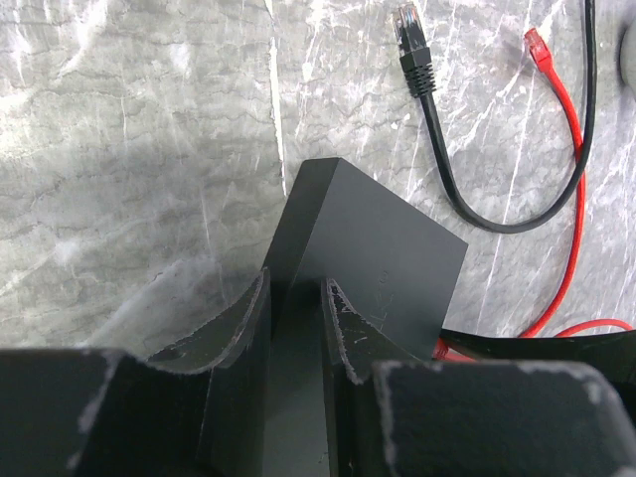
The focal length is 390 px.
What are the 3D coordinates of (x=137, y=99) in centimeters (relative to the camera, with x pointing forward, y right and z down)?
(12.9, -6.0, -4.7)

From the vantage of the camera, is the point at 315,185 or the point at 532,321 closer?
the point at 315,185

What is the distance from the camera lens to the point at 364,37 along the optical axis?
0.594 ft

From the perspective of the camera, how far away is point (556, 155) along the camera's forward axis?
308 millimetres

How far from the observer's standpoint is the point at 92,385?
0.106 ft

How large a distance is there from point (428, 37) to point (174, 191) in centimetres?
15.9

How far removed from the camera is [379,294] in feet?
0.570

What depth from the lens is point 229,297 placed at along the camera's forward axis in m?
0.156

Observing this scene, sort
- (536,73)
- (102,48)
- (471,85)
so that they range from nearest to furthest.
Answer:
(102,48) → (471,85) → (536,73)

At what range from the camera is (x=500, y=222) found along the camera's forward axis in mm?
270

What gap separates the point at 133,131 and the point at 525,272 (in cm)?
28.7

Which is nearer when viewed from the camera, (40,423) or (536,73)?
(40,423)

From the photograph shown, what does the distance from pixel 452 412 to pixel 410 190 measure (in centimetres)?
19.0

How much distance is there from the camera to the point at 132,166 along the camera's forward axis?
130 millimetres

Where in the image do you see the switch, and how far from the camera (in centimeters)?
(383, 260), 17.2 centimeters

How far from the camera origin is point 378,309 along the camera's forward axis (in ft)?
0.573

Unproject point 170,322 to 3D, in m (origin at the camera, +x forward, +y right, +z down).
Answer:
(0.144, -0.054, 0.030)

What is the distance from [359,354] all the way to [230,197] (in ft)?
0.304
